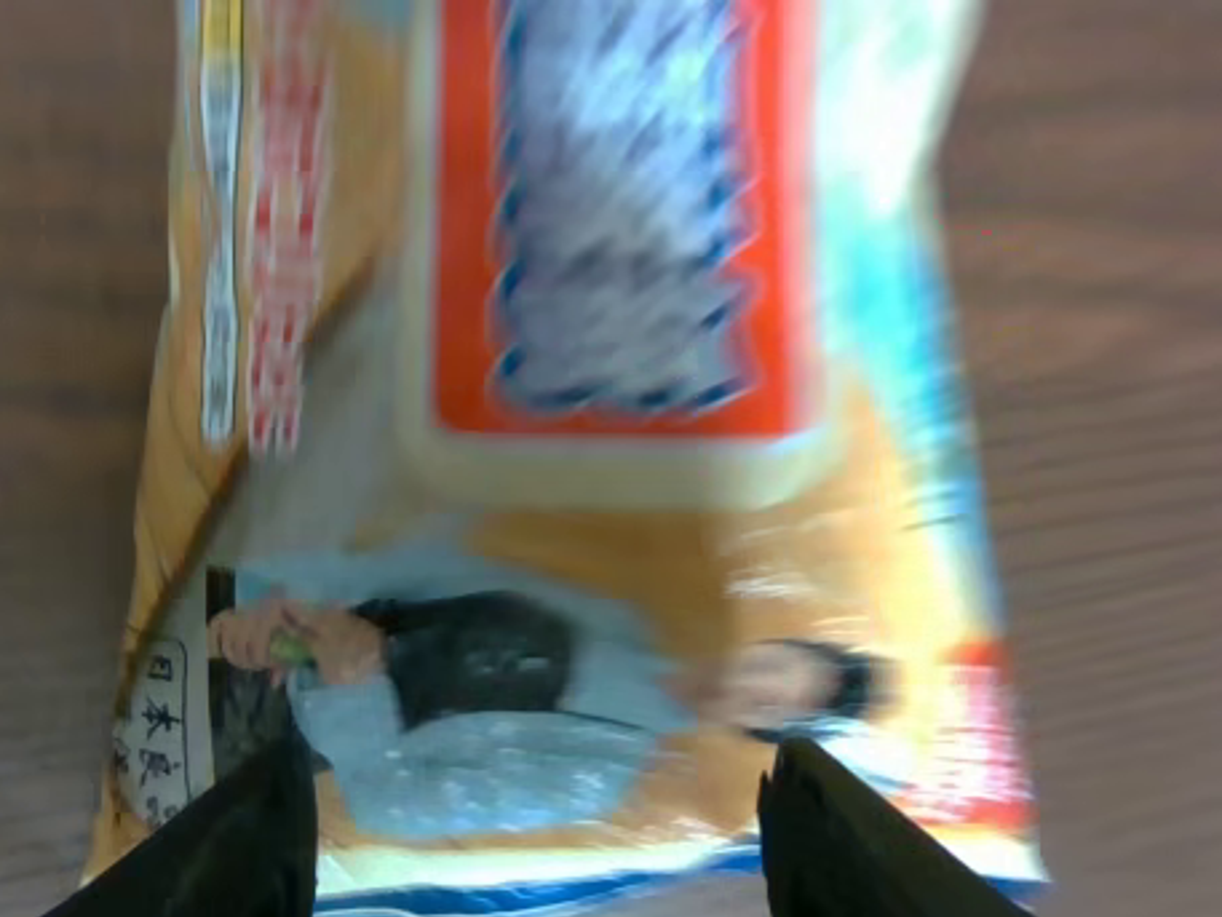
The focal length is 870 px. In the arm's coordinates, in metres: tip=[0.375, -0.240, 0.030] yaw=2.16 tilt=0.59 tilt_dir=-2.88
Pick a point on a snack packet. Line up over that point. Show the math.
Snack packet: pixel (560, 442)
Going straight down, the gripper lands at: (516, 779)
Gap right in the image ~ 0.002 m
Gap up in the image ~ 0.037 m
Image right, in the arm's axes = (cos(yaw), sin(yaw)) = (cos(2.16), sin(2.16)) = (-0.556, 0.831)
Image up, in the arm's axes = (-sin(yaw), cos(yaw)) = (-0.831, -0.556)
Move = gap right * image right + gap up * image up = 0.002 * (-0.556, 0.831) + 0.037 * (-0.831, -0.556) = (-0.032, -0.019) m
Goal = tip + move = (0.375, -0.240) + (-0.032, -0.019) = (0.343, -0.259) m
Distance to move = sqrt((-0.032)**2 + (-0.019)**2) = 0.037 m
Lined up already (within 0.02 m)? 0.037 >= 0.02, so no
